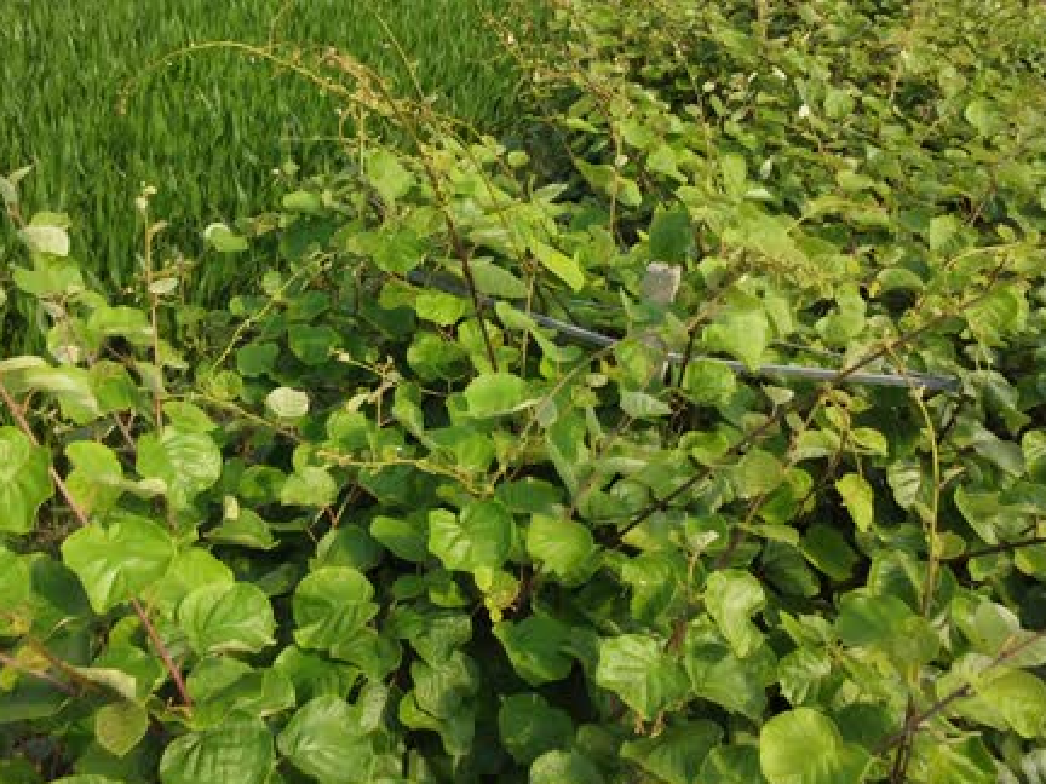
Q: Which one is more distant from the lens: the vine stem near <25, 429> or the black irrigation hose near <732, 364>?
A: The farther one is the black irrigation hose.
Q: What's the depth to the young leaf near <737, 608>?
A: Maybe 1.42 m.
